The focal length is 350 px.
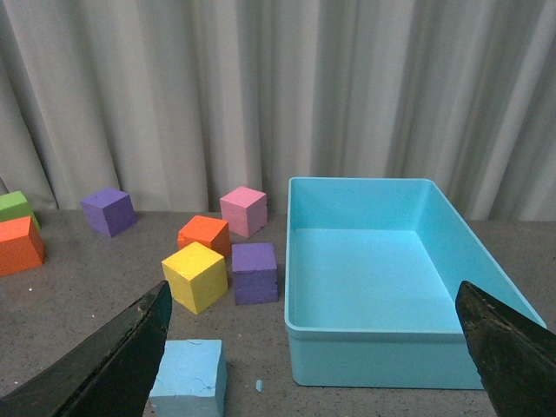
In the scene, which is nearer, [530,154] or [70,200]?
[530,154]

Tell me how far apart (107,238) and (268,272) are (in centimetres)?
34.1

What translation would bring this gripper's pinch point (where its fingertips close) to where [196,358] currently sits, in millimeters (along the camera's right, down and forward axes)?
(-88, 119, 235)

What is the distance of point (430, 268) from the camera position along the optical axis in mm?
536

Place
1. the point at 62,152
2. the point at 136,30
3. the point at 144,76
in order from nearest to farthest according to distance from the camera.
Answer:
the point at 136,30, the point at 144,76, the point at 62,152

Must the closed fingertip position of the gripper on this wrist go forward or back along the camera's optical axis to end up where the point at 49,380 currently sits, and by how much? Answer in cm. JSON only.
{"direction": "back", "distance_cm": 3.7}

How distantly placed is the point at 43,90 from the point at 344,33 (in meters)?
0.505

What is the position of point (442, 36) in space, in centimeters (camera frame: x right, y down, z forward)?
(27.1, -29.1, 56.6)

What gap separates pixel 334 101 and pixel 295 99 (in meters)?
0.075

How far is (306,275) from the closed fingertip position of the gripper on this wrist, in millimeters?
429

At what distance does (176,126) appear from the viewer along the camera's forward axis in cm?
60.4

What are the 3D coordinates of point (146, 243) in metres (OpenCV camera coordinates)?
(-0.231, 0.054, 0.602)

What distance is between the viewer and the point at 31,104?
611 millimetres

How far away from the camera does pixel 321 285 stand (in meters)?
0.503

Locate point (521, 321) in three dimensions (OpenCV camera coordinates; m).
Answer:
(0.056, 0.025, 0.080)

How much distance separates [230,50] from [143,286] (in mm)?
388

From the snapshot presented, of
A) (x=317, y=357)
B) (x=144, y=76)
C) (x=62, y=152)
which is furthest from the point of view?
(x=62, y=152)

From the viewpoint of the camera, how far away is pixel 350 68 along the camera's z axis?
61.3 centimetres

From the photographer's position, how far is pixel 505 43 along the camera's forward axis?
55.8 cm

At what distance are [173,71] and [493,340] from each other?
1.935 ft

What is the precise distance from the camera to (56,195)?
70.8 cm

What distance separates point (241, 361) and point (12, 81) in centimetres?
61.5

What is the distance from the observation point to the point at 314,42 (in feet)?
1.800

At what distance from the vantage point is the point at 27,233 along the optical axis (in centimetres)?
52.0

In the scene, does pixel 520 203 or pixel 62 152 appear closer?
pixel 62 152

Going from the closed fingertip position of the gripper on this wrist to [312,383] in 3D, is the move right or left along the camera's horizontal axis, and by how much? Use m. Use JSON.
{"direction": "right", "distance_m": 0.028}

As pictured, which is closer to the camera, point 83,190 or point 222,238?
point 222,238
